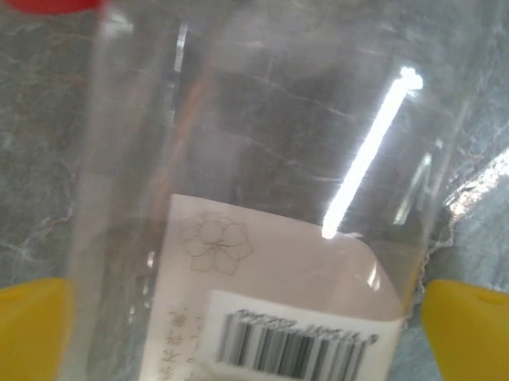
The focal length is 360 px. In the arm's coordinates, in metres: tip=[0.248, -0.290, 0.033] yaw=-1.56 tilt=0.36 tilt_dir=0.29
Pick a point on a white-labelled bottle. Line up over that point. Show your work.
White-labelled bottle: pixel (255, 172)
Going straight down, the gripper lands at: (254, 263)
Gap right in the image ~ 0.001 m
Gap up in the image ~ 0.029 m
Image right, in the arm's axes = (cos(yaw), sin(yaw)) = (cos(-1.56), sin(-1.56)) = (0.011, -1.000)
Image up, in the arm's axes = (-sin(yaw), cos(yaw)) = (1.000, 0.011)
Move = gap right * image right + gap up * image up = 0.001 * (0.011, -1.000) + 0.029 * (1.000, 0.011) = (0.029, -0.001) m
Target = tip + move = (0.248, -0.290) + (0.029, -0.001) = (0.277, -0.291) m
Distance to move = sqrt(0.029**2 + (-0.001)**2) = 0.029 m
Lined up already (within 0.02 m)? 0.029 >= 0.02, so no
